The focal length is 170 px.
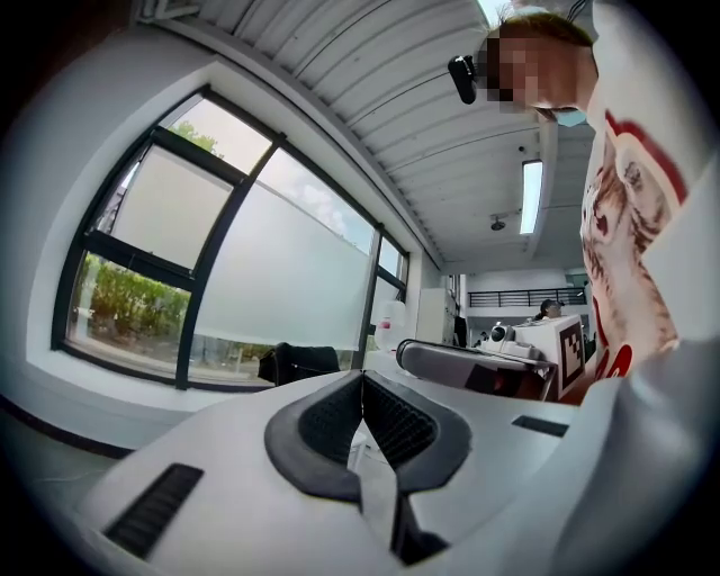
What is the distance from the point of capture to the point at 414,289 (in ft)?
9.787

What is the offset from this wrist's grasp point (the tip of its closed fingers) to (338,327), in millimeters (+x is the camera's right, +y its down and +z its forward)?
(-299, 420, 1793)

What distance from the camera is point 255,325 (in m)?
1.222

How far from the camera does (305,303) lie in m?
1.596

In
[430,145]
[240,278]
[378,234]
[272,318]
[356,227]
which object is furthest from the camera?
[378,234]

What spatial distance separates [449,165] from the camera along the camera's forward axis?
1685 mm

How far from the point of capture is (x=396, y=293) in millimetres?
2981

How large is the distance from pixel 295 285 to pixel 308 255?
1.103 ft

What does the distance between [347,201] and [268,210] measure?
106.3cm

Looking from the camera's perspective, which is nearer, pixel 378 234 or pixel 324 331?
pixel 324 331

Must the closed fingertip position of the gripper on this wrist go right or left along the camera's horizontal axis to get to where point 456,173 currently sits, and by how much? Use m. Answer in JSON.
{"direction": "right", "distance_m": 1.170}

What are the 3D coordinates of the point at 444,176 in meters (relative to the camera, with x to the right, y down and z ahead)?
(1.051, -1.434, 1.840)

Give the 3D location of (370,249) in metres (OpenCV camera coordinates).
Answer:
(0.107, -0.559, 2.471)

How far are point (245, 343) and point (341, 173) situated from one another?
199.7 centimetres

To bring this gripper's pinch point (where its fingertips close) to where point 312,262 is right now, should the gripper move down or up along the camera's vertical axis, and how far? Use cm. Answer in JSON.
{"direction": "up", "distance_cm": 30.1}

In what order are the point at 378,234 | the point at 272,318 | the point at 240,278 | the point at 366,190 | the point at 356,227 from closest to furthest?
the point at 240,278
the point at 272,318
the point at 366,190
the point at 356,227
the point at 378,234

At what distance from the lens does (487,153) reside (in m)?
1.364

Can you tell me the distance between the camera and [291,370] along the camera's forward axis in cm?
91.1

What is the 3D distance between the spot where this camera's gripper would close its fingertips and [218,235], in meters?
1.417

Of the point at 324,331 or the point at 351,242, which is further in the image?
the point at 351,242

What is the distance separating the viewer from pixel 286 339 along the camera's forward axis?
1416mm

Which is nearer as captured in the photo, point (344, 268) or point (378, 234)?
point (344, 268)

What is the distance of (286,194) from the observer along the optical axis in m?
1.466

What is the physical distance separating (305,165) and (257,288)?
1.403 m

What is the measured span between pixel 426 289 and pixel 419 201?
56.28 inches

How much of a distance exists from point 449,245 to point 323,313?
2.983m

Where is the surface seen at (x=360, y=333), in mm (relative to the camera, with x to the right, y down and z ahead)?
(-37, 602, 2134)
